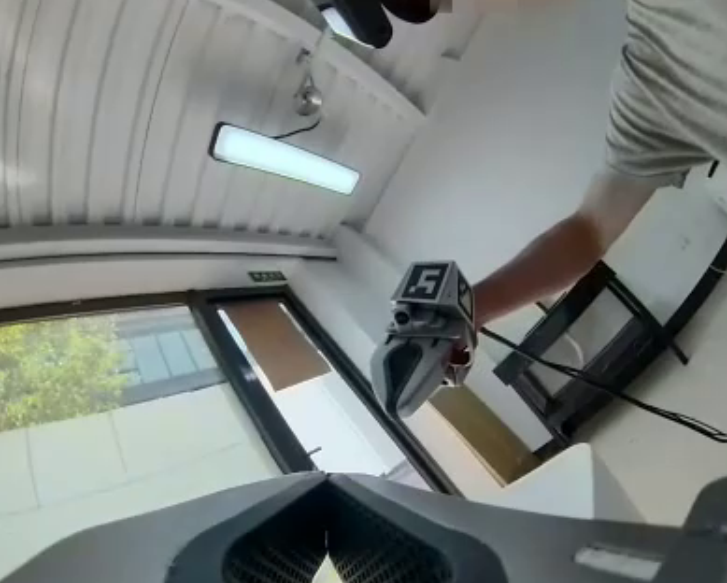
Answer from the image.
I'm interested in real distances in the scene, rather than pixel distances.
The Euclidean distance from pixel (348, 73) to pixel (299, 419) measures 2460 millimetres.
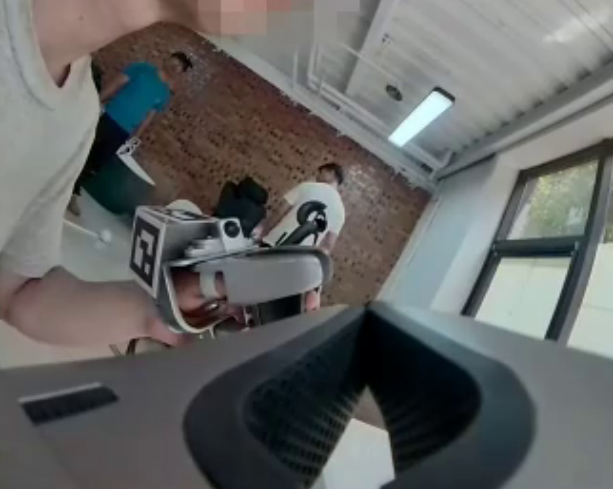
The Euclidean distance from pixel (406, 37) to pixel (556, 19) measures 1356 millimetres.
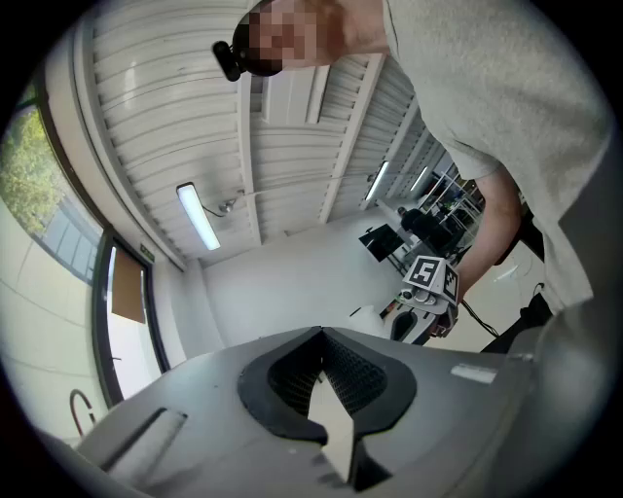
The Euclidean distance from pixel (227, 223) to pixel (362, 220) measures 3468 millimetres.
